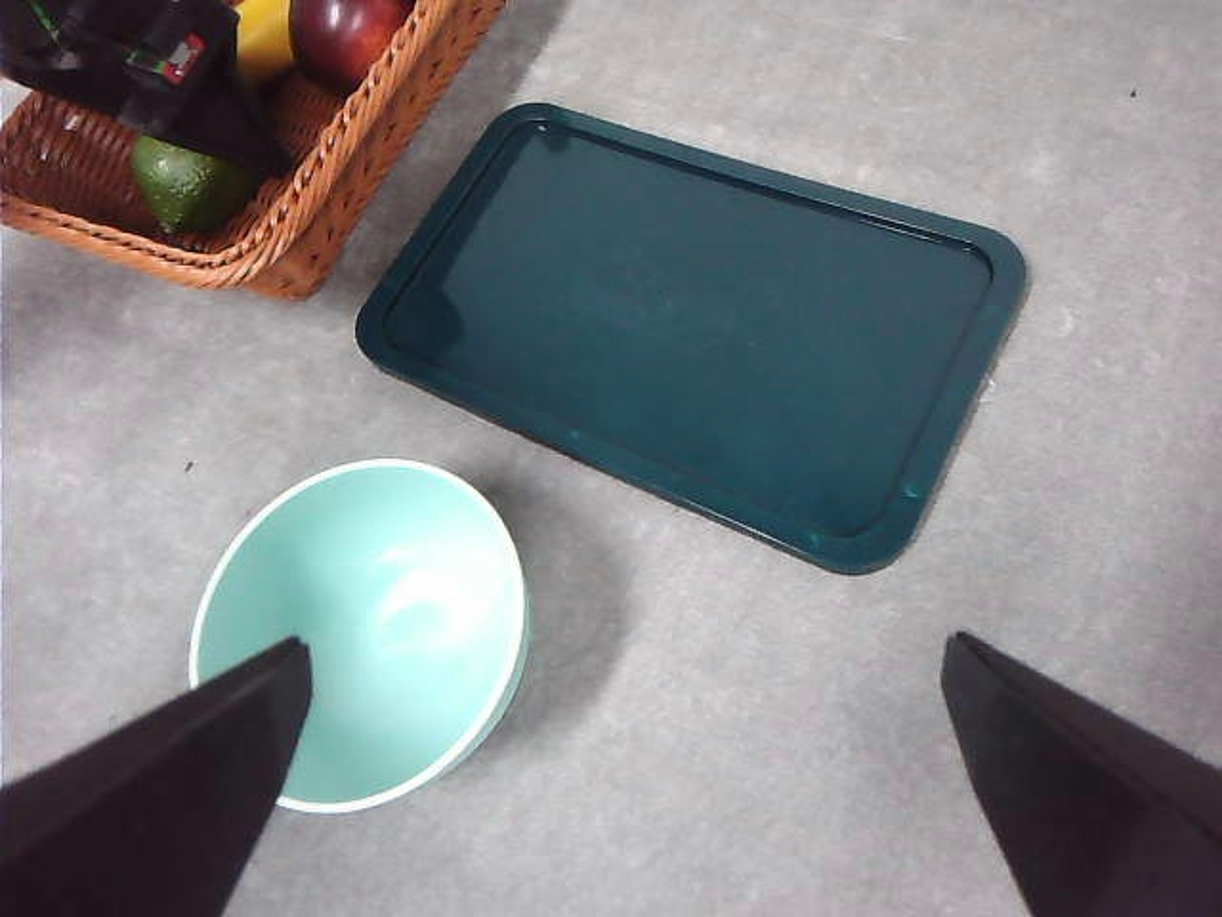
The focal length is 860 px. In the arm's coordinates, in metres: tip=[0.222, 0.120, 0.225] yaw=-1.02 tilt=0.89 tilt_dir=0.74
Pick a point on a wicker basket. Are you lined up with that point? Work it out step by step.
Wicker basket: pixel (308, 213)
Going straight down, the gripper lands at: (760, 817)
Gap right in the picture ≈ -0.171 m
Gap up in the picture ≈ 0.238 m
Picture right, in the arm's axes = (cos(yaw), sin(yaw)) = (cos(-1.02), sin(-1.02)) = (0.523, -0.852)
Picture up, in the arm's axes = (-sin(yaw), cos(yaw)) = (0.852, 0.523)
Move = gap right · picture right + gap up · picture up = -0.171 · (0.523, -0.852) + 0.238 · (0.852, 0.523) = (0.113, 0.270) m
Target = tip + move = (0.222, 0.120) + (0.113, 0.270) = (0.335, 0.390) m
Length of the move = √(0.113² + 0.270²) = 0.293 m
Lined up (within 0.02 m)? 0.293 ≥ 0.02, so no
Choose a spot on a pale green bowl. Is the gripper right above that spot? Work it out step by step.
Pale green bowl: pixel (365, 633)
Going straight down, the gripper lands at: (760, 817)
Gap right in the picture ≈ -0.151 m
Gap up in the picture ≈ 0.069 m
Picture right, in the arm's axes = (cos(yaw), sin(yaw)) = (cos(-1.02), sin(-1.02)) = (0.523, -0.852)
Picture up, in the arm's axes = (-sin(yaw), cos(yaw)) = (0.852, 0.523)
Move = gap right · picture right + gap up · picture up = -0.151 · (0.523, -0.852) + 0.069 · (0.852, 0.523) = (-0.020, 0.165) m
Target = tip + move = (0.222, 0.120) + (-0.020, 0.165) = (0.202, 0.285) m
Length of the move = √((-0.020)² + 0.165²) = 0.166 m
Lined up (within 0.02 m)? 0.166 ≥ 0.02, so no
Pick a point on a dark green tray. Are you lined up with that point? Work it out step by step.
Dark green tray: pixel (707, 325)
Going straight down, the gripper lands at: (760, 817)
Gap right in the picture ≈ -0.008 m
Gap up in the picture ≈ 0.196 m
Picture right, in the arm's axes = (cos(yaw), sin(yaw)) = (cos(-1.02), sin(-1.02)) = (0.523, -0.852)
Picture up, in the arm's axes = (-sin(yaw), cos(yaw)) = (0.852, 0.523)
Move = gap right · picture right + gap up · picture up = -0.008 · (0.523, -0.852) + 0.196 · (0.852, 0.523) = (0.163, 0.109) m
Target = tip + move = (0.222, 0.120) + (0.163, 0.109) = (0.385, 0.229) m
Length of the move = √(0.163² + 0.109²) = 0.196 m
Lined up (within 0.02 m)? 0.196 ≥ 0.02, so no
